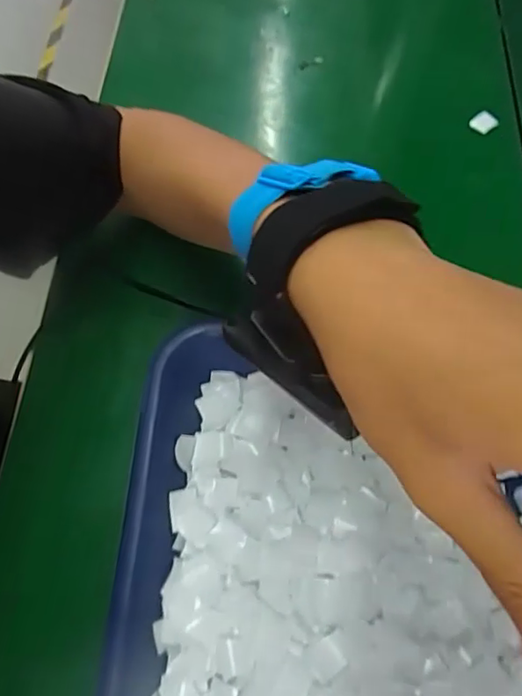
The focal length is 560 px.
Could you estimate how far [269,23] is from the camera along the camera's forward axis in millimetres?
465

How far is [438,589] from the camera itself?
294 millimetres

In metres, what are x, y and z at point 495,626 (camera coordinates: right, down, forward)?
(0.119, 0.139, 0.284)

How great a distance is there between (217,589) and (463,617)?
4.95 inches

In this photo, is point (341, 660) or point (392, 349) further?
point (341, 660)

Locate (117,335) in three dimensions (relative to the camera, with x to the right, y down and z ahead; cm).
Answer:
(-9.4, -1.0, 37.9)

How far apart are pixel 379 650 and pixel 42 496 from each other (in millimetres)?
251

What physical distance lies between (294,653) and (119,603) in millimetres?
92

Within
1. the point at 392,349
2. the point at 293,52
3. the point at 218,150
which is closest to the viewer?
the point at 392,349

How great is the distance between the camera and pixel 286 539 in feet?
1.003

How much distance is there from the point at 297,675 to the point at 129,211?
0.267 m

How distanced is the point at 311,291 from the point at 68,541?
0.319 metres

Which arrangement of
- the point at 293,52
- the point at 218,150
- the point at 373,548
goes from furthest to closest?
the point at 293,52 → the point at 373,548 → the point at 218,150

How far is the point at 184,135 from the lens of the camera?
290mm

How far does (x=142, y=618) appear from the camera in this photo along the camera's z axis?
0.296m

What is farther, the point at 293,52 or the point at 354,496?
the point at 293,52

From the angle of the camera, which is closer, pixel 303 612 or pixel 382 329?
pixel 382 329

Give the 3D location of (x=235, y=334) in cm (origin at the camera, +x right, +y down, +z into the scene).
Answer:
(-1.0, -0.7, 24.5)

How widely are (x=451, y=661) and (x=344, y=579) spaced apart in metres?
0.062

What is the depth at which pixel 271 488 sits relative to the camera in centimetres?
31.2

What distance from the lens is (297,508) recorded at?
312mm

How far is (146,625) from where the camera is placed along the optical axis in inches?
11.58

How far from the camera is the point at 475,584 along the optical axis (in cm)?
29.3
